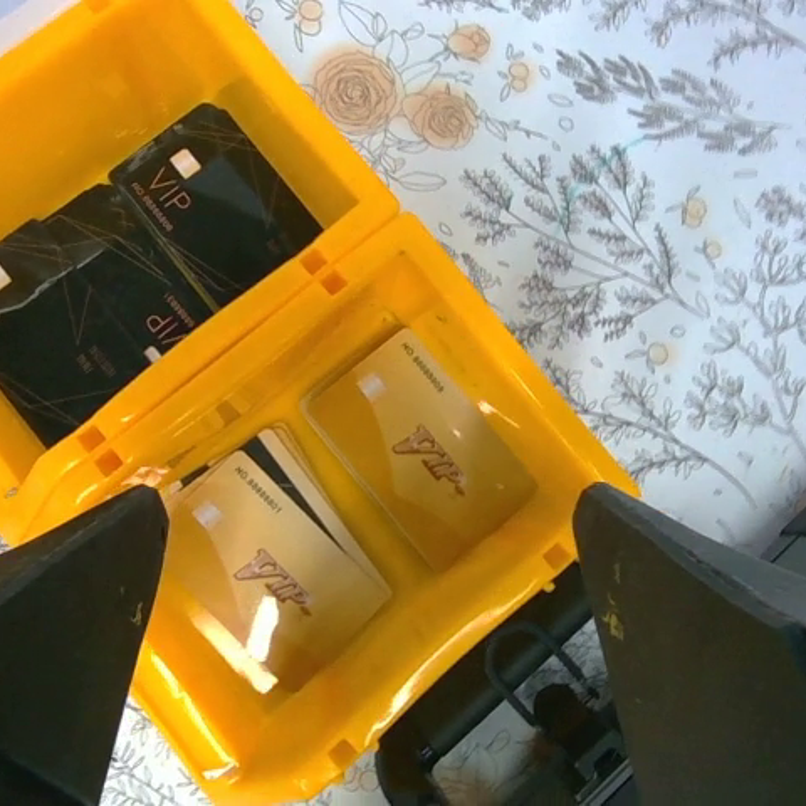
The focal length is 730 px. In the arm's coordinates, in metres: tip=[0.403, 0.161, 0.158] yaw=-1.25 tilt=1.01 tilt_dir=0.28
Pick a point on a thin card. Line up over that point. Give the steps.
Thin card: pixel (412, 437)
Where the gripper would land: (354, 503)
Gap right in the image ≈ 0.023 m
Gap up in the image ≈ 0.026 m
Image right, in the arm's axes = (cos(yaw), sin(yaw)) = (cos(-1.25), sin(-1.25)) = (0.315, -0.949)
Image up, in the arm's axes = (-sin(yaw), cos(yaw)) = (0.949, 0.315)
Move = gap right · image right + gap up · image up = 0.023 · (0.315, -0.949) + 0.026 · (0.949, 0.315) = (0.032, -0.014) m
New position = tip + move = (0.403, 0.161) + (0.032, -0.014) = (0.435, 0.147) m
Length of the move = √(0.032² + (-0.014)²) = 0.035 m
Lined up to begin with (within 0.02 m)? 0.035 ≥ 0.02, so no
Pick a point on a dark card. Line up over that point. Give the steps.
Dark card: pixel (230, 222)
Where the gripper would land: (354, 503)
Gap right in the image ≈ -0.050 m
Gap up in the image ≈ 0.115 m
Image right, in the arm's axes = (cos(yaw), sin(yaw)) = (cos(-1.25), sin(-1.25)) = (0.315, -0.949)
Image up, in the arm's axes = (-sin(yaw), cos(yaw)) = (0.949, 0.315)
Move = gap right · image right + gap up · image up = -0.050 · (0.315, -0.949) + 0.115 · (0.949, 0.315) = (0.093, 0.084) m
New position = tip + move = (0.403, 0.161) + (0.093, 0.084) = (0.496, 0.245) m
Length of the move = √(0.093² + 0.084²) = 0.125 m
Lined up to begin with (within 0.02 m)? 0.125 ≥ 0.02, so no
